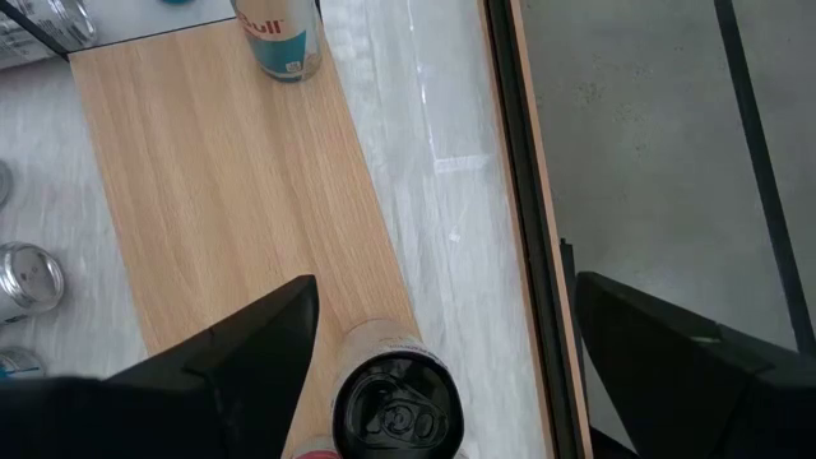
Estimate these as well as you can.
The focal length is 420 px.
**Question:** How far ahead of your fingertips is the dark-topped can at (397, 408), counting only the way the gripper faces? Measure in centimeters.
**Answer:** That'd be 3.2 centimeters.

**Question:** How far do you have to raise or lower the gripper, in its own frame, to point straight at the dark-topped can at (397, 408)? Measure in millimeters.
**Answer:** It's 68 millimeters down.

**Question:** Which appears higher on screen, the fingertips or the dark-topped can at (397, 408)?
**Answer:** In the image, the fingertips appear higher than the dark-topped can at (397, 408).

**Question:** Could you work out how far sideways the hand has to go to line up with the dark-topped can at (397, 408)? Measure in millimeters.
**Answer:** I'd say 13 millimeters left.

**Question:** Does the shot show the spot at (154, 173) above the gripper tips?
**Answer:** Yes.

